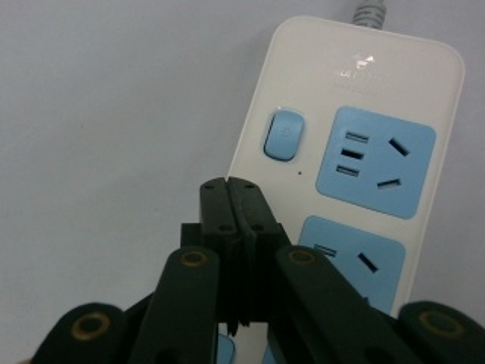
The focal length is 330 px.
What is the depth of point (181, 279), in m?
0.06
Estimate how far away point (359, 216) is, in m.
0.11
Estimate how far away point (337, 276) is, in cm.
6.4
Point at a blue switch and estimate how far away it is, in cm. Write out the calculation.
Position in the image: (288, 122)
Edges: (277, 159), (292, 111)
Span in the image = √((292 - 277)² + (159 - 111)²) = 50 px
Physical span ≈ 1.9 cm
Depth = focal length · physical span / span in the image = 330 · 1.9 / 50 = 12.5 cm
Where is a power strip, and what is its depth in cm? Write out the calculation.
Position in the image: (346, 134)
Edges: (241, 134), (437, 183)
Span in the image = √((437 - 241)² + (183 - 134)²) = 202 px
Physical span ≈ 7.0 cm
Depth = focal length · physical span / span in the image = 330 · 7.0 / 202 = 11.4 cm
